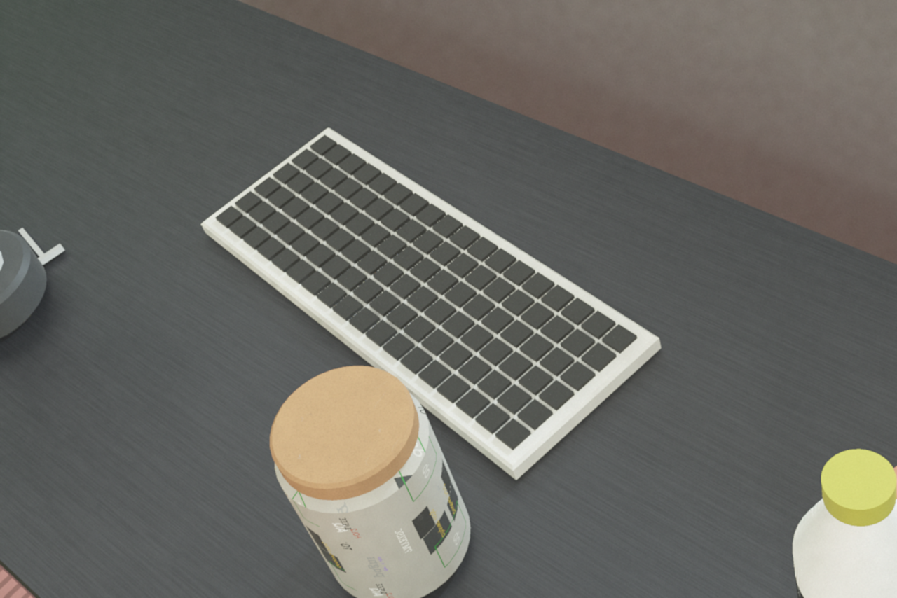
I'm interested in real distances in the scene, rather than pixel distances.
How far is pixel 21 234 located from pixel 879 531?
0.76 meters

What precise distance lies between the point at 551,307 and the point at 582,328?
0.097ft

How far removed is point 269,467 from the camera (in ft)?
2.91

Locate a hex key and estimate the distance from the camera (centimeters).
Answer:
(39, 250), 107.9 centimeters

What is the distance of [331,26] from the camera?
1.78m

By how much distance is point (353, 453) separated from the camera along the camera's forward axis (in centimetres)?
71.6

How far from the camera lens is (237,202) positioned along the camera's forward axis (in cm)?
104.4

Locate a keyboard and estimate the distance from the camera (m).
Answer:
(433, 299), 0.926 m

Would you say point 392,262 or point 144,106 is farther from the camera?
point 144,106

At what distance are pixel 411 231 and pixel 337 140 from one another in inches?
5.30

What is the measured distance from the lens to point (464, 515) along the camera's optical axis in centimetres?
80.0

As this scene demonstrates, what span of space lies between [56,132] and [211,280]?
275 millimetres

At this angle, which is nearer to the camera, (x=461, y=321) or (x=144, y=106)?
(x=461, y=321)

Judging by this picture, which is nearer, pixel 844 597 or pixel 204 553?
pixel 844 597

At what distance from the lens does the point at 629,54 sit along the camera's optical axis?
54.32 inches

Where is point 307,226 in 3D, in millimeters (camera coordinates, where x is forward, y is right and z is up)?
(1006, -104, 54)

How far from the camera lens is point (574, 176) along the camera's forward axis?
3.271ft

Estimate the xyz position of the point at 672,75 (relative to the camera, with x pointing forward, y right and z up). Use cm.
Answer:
(135.6, 22.4, 22.3)

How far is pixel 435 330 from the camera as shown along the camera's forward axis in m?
0.91
